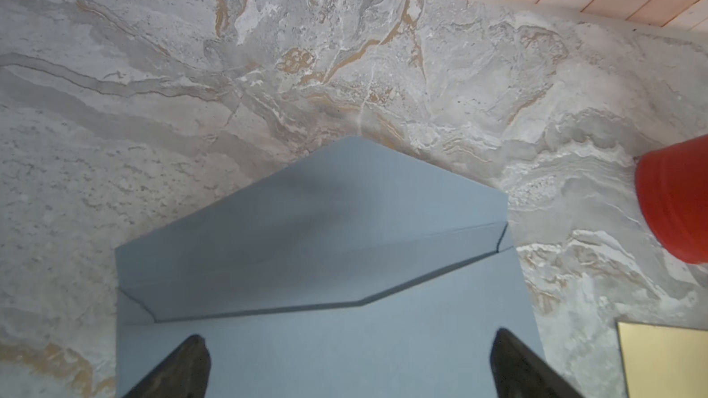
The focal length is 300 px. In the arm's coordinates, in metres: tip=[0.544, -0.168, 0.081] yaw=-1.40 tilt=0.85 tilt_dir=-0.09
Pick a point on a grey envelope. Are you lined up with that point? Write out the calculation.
Grey envelope: pixel (344, 279)
Where the gripper would land if lowered vertically: (317, 325)
Gap right in the image ≈ 0.014 m
Gap up in the image ≈ 0.020 m
Image right, in the arm's axes = (cos(yaw), sin(yaw)) = (cos(-1.40), sin(-1.40)) = (0.170, -0.985)
Image up, in the arm's axes = (-sin(yaw), cos(yaw)) = (0.985, 0.170)
Move = gap right × image right + gap up × image up = 0.014 × (0.170, -0.985) + 0.020 × (0.985, 0.170) = (0.022, -0.010) m
Target = tip + move = (0.544, -0.168) + (0.022, -0.010) = (0.566, -0.178) m
Length of the move = √(0.022² + (-0.010)²) = 0.024 m
Lined up (within 0.02 m)? 0.024 ≥ 0.02, so no
